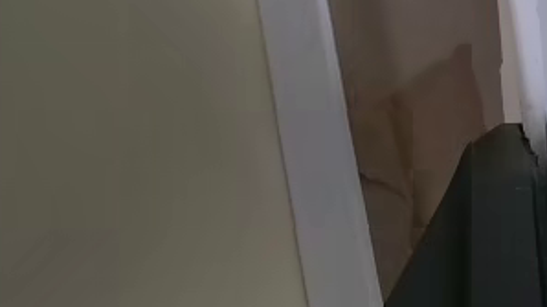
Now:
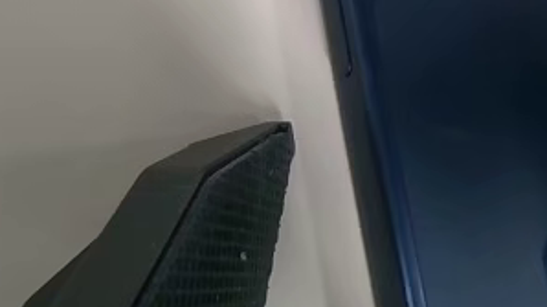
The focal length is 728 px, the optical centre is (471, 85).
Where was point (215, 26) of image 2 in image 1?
out of view
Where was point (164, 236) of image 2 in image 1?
on the gripper
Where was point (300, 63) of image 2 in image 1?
out of view
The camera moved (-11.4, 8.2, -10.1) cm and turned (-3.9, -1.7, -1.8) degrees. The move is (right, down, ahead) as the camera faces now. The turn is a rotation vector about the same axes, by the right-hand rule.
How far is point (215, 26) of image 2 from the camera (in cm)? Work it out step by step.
In image 1: out of view, so can't triangulate
Estimated depth ≈ 10.1 cm
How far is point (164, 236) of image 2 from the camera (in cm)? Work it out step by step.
In image 1: it moves with the camera, so can't triangulate
Estimated depth ≈ 6.6 cm
